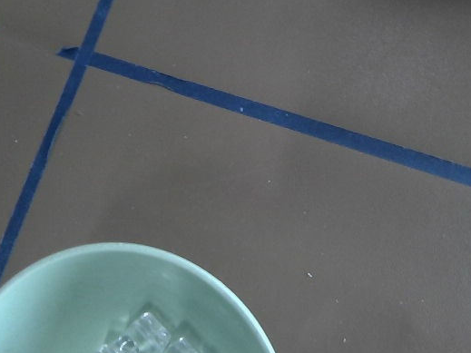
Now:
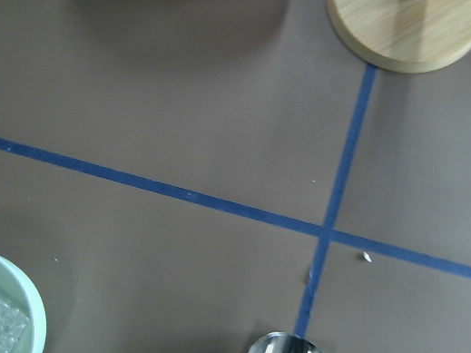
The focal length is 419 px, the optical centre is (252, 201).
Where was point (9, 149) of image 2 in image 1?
[241, 109]
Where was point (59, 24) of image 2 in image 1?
out of view
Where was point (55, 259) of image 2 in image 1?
[310, 275]
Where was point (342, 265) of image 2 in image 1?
out of view
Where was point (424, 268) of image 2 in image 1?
out of view
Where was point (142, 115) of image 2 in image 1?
[444, 64]
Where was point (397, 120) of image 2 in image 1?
out of view
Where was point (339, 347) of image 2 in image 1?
out of view
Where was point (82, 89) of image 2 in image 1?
[351, 23]
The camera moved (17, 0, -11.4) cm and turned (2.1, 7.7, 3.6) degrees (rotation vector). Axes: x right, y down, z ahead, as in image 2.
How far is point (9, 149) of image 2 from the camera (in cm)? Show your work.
Match in image 1: (241, 109)
Lens distortion: small
Without the rotation = (241, 109) rotated by (-2.1, -7.7, -3.6) degrees = (179, 127)
Disparity in x = 179 - 9 = 170 px
Pixels from centre = 179 - 252 = -73 px
Depth = (focal length * move right - pixels from centre * move ahead) / disparity = (419 * 17 - (-73) * (-11.4)) / 170 = (7123 - 832.2) / 170 = 6290.8 / 170 = 37.0 cm
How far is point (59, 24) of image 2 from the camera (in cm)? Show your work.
Match in image 1: out of view, so can't triangulate
Depth by eye: about 38.4 cm
